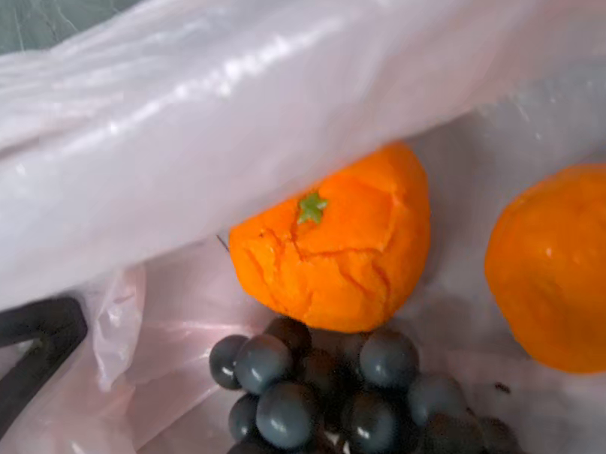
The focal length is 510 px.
<question>The surface at x=456, y=444 is how far from the camera?
a: 12.7 centimetres
b: 26.9 centimetres</question>
<answer>a: 12.7 centimetres</answer>
<question>Estimate how far from the lens the surface at x=64, y=7 is.
a: 11.5 centimetres
b: 25.2 centimetres</question>
<answer>b: 25.2 centimetres</answer>
<question>Quick one: depth of the surface at x=216, y=404?
a: 19.8 centimetres
b: 10.1 centimetres</question>
<answer>a: 19.8 centimetres</answer>
<question>distance from the surface at x=216, y=404 to the surface at x=393, y=274?
a: 17.2 centimetres
b: 9.7 centimetres</question>
<answer>b: 9.7 centimetres</answer>
<question>Given 7 centimetres, is the surface at x=254, y=415 nearer the camera than that?
a: No
b: Yes</question>
<answer>a: No</answer>
<question>Which one is more distant from the lens: the surface at x=485, y=355 or the surface at x=393, y=274?
a: the surface at x=485, y=355
b: the surface at x=393, y=274</question>
<answer>a: the surface at x=485, y=355</answer>
<question>Camera distance of the surface at x=477, y=318?
a: 17.4 centimetres
b: 26.1 centimetres</question>
<answer>a: 17.4 centimetres</answer>
<question>Next, the distance between the surface at x=485, y=355 and the surface at x=64, y=7.
a: 16.8 centimetres
b: 23.5 centimetres</question>
<answer>b: 23.5 centimetres</answer>
